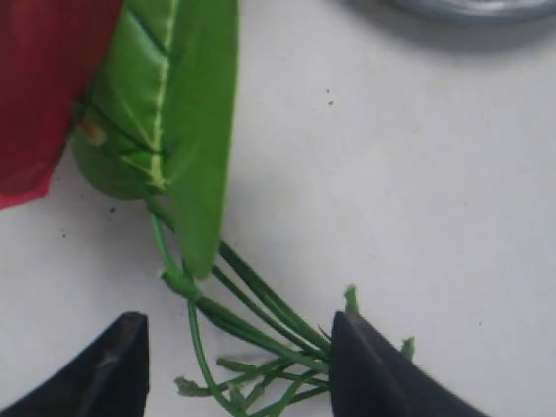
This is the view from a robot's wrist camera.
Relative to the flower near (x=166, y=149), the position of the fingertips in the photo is lower.
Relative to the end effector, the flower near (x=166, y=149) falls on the left.
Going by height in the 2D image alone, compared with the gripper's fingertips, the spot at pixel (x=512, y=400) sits lower.
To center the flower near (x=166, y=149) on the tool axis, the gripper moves 0.018 metres left and 0.048 metres up.
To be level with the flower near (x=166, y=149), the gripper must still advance 0.011 metres.
